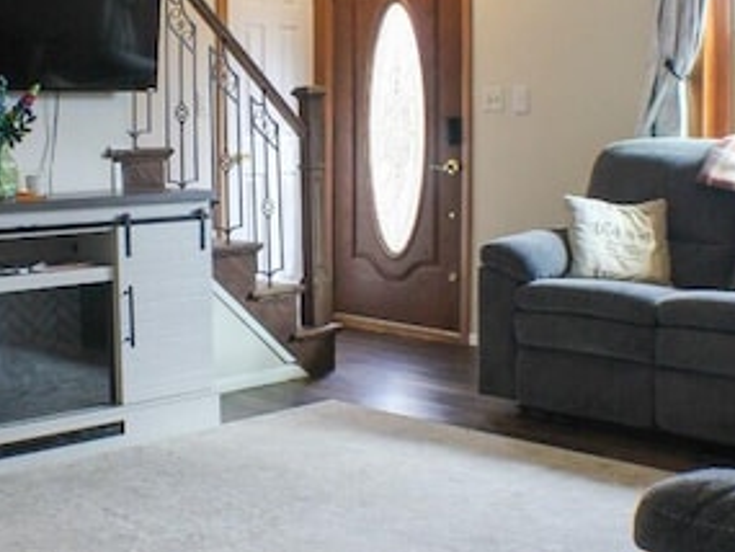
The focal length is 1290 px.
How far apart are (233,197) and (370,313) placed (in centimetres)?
100

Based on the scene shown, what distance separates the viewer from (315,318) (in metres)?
5.64

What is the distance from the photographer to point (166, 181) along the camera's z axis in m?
4.96

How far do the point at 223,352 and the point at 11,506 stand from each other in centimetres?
161

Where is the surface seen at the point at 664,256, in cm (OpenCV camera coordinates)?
(110, -7, 486)

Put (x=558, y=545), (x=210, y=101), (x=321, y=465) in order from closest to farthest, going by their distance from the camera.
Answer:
(x=558, y=545)
(x=321, y=465)
(x=210, y=101)

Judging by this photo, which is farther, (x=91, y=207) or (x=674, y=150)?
(x=674, y=150)

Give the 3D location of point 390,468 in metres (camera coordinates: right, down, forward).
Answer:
(0.07, 0.60, 4.07)

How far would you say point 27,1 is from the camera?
4.31m

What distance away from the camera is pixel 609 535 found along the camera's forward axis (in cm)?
344

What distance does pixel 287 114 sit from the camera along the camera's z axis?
18.5 ft

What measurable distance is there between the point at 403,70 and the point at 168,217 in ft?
7.93

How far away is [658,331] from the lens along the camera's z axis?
14.2 feet

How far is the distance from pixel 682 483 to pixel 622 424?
286cm

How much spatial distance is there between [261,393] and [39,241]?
1.22m

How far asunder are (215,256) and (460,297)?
162 centimetres

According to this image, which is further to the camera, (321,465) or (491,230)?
(491,230)

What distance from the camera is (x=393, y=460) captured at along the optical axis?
417 cm

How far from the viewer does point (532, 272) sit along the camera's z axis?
183 inches

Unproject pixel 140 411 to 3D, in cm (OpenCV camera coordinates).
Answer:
(-78, 46, 443)

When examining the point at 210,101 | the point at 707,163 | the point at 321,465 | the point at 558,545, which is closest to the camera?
the point at 558,545

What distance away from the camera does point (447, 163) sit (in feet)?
21.1

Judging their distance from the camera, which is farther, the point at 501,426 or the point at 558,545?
the point at 501,426
